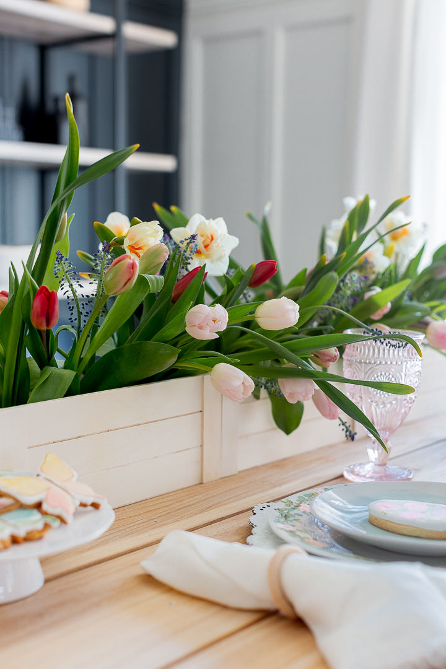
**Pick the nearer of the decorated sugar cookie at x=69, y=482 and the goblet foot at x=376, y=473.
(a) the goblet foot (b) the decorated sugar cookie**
(b)

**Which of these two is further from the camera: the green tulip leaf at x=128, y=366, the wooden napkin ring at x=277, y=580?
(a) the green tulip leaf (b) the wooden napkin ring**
(a)

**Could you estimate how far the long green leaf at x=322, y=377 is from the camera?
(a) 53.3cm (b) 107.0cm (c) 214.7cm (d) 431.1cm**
(b)

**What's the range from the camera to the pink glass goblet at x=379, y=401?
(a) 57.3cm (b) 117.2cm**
(b)

